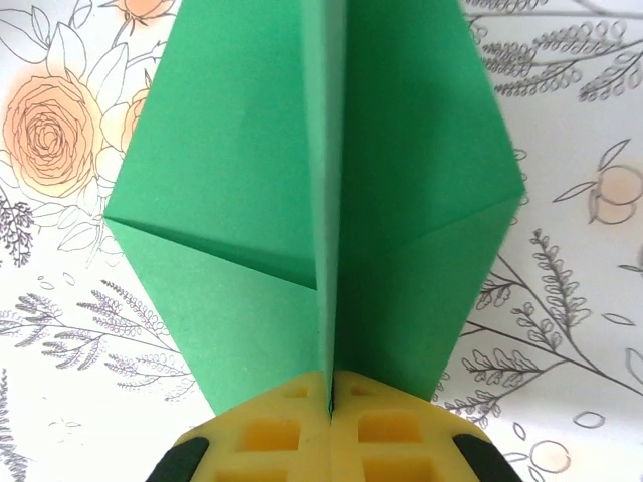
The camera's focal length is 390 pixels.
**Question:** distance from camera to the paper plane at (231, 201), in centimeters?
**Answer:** 8.7 cm

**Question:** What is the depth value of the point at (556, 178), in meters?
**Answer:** 0.092 m

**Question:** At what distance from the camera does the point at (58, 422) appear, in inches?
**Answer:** 5.5 in

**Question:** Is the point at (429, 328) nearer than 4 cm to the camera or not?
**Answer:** No

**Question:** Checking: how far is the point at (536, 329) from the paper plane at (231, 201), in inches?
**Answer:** 3.2 in

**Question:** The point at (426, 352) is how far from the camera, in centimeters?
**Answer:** 8.9 cm

